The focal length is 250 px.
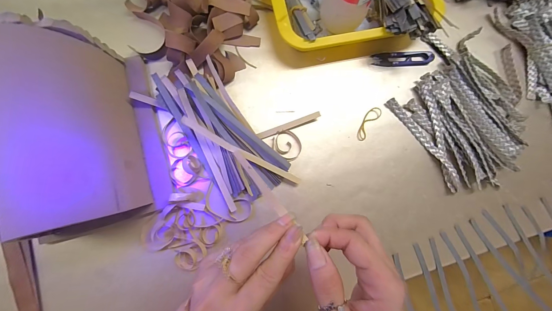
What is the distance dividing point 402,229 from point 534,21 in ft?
1.31

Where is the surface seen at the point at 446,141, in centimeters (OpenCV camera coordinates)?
(25.9, -2.1, 37.6)

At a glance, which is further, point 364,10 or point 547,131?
point 547,131

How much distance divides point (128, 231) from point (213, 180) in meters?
0.12

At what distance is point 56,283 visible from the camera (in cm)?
30.0

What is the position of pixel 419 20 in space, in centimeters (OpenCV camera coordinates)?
(18.9, -17.8, 32.7)

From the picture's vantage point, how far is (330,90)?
372 mm

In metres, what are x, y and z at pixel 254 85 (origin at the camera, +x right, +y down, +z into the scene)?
(-0.032, -0.102, 0.360)

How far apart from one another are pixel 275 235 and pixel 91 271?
0.27 metres

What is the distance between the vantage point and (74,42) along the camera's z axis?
0.26 meters

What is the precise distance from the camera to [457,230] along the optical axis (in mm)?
368

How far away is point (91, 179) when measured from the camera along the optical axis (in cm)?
23.9

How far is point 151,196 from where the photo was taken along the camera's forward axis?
307 millimetres

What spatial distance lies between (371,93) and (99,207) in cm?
37.7

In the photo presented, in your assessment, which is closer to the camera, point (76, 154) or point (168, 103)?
point (76, 154)

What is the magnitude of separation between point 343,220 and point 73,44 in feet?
1.03

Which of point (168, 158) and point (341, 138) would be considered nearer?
point (168, 158)

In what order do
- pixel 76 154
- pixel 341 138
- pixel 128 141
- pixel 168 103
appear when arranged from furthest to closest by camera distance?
pixel 341 138 → pixel 168 103 → pixel 128 141 → pixel 76 154

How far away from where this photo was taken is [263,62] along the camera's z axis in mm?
366

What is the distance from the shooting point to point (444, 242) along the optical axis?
14.25 inches

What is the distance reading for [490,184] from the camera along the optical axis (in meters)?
0.38

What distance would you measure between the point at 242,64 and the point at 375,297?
0.32m

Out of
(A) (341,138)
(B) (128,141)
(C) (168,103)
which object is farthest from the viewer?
(A) (341,138)
